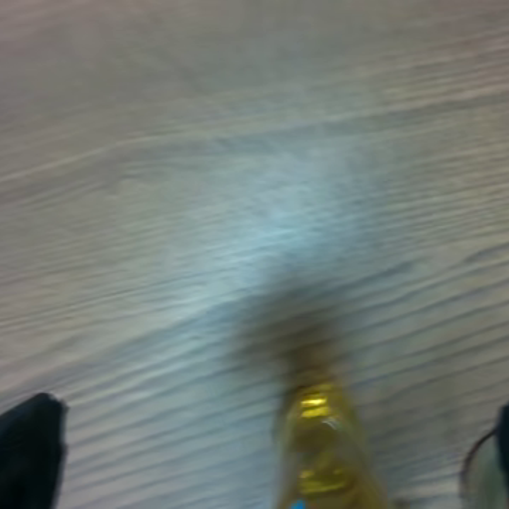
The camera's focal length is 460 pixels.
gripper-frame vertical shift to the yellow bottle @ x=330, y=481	Down by 9 centimetres.
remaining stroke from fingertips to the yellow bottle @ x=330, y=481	6 centimetres.
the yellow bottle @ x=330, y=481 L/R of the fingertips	Right.
